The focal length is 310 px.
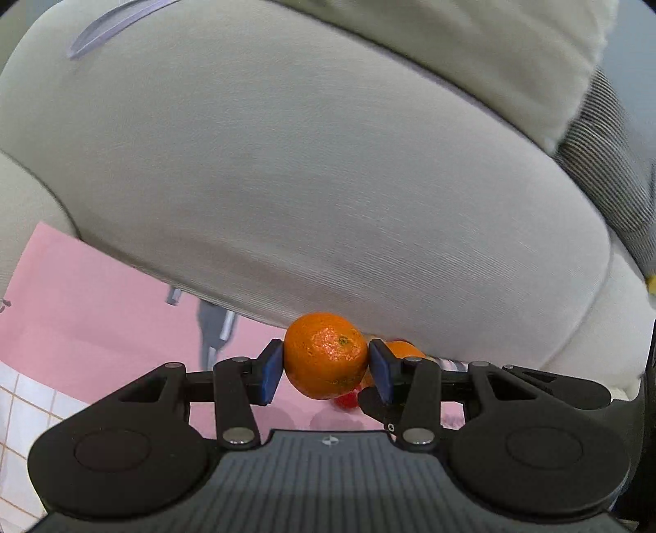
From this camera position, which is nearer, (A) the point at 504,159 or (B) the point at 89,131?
(B) the point at 89,131

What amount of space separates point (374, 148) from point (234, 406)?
23.5 centimetres

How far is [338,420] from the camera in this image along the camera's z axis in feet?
0.857

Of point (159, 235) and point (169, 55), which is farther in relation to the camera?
point (159, 235)

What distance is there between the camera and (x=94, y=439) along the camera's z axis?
0.046m

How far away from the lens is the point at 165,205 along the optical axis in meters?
0.249

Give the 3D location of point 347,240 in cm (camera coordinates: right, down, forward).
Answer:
(1.4, -3.1, 28.3)

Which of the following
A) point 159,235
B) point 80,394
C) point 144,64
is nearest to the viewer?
point 80,394

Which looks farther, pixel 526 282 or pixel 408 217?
pixel 526 282

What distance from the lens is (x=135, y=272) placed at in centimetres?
25.3

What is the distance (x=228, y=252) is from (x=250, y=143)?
10.3 centimetres

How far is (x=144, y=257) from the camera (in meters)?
0.275

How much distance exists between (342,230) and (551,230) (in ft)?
0.878

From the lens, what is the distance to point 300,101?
0.225 metres

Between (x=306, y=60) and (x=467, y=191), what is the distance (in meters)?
0.193

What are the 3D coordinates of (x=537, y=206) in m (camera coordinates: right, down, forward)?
(0.242, -0.079, 0.296)

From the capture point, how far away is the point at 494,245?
305 millimetres

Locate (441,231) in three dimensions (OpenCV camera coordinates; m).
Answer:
(0.109, -0.041, 0.290)

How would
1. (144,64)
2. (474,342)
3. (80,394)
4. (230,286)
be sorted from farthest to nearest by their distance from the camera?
(474,342) > (230,286) > (144,64) > (80,394)

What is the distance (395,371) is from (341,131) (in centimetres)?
20.4

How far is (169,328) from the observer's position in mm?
237

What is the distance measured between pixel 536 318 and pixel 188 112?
0.488m

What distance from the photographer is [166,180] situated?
0.777 ft
